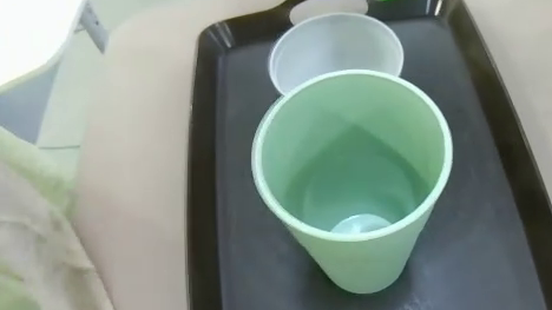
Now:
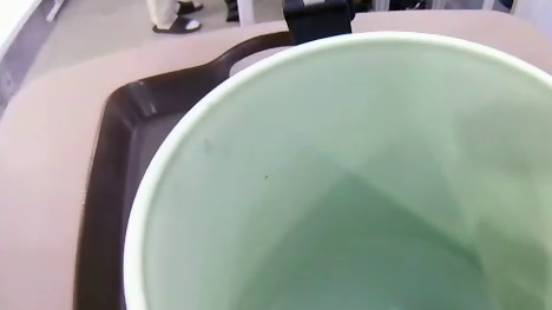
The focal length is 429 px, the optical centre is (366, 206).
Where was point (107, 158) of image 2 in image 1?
[203, 79]
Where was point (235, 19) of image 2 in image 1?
out of view
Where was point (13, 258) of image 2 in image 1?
[133, 150]
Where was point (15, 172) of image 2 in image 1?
[127, 90]
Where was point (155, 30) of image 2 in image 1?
out of view
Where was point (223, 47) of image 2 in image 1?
out of view
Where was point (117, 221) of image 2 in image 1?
[212, 121]
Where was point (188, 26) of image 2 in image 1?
out of view
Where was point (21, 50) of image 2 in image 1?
out of view
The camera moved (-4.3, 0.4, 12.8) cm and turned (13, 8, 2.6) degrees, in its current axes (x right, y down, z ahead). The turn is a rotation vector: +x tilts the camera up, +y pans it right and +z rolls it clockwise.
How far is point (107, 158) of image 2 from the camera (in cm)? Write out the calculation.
In image 1: (203, 79)
Lens distortion: too large to triangulate
Estimated depth ≈ 25.6 cm
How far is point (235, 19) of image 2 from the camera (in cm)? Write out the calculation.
In image 1: out of view, so can't triangulate
Estimated depth ≈ 206.9 cm
